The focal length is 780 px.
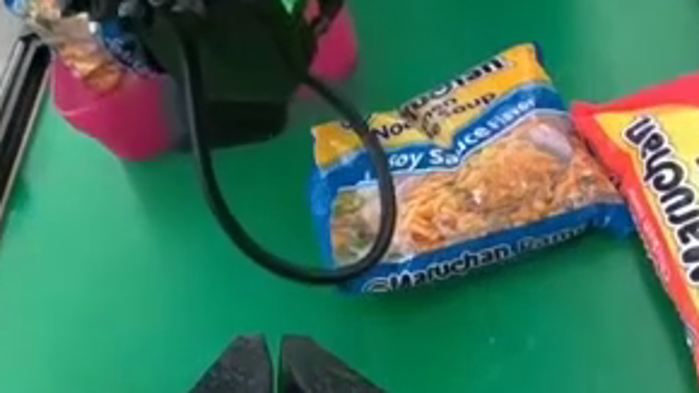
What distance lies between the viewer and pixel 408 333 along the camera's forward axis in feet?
1.199

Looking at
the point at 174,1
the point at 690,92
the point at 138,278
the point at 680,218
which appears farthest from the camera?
the point at 138,278

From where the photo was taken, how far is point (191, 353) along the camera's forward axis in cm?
39.3

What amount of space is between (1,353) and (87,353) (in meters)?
0.065

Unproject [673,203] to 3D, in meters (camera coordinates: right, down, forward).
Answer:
(0.123, 0.004, 0.331)

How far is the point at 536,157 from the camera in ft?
1.184

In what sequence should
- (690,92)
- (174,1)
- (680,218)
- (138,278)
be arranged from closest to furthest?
(174,1), (680,218), (690,92), (138,278)

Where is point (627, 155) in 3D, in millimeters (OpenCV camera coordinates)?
(114, -16, 355)

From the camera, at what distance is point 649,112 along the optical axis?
36.5cm

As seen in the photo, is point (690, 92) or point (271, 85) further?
point (690, 92)

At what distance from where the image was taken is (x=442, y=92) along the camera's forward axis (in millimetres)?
411

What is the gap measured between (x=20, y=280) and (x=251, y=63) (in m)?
0.272

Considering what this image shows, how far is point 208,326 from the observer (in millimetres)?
401

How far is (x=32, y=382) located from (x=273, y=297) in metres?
0.148

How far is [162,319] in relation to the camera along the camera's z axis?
1.354 feet

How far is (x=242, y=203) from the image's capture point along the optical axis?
0.449 m

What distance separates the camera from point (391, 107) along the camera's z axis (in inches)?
18.14

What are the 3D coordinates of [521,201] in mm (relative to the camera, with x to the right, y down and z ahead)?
(71, 3, 354)

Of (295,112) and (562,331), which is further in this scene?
(295,112)

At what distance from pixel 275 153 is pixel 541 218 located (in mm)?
172

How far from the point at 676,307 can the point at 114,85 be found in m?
0.309

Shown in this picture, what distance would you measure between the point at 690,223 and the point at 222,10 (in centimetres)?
19.5

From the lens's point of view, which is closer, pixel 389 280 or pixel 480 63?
pixel 389 280
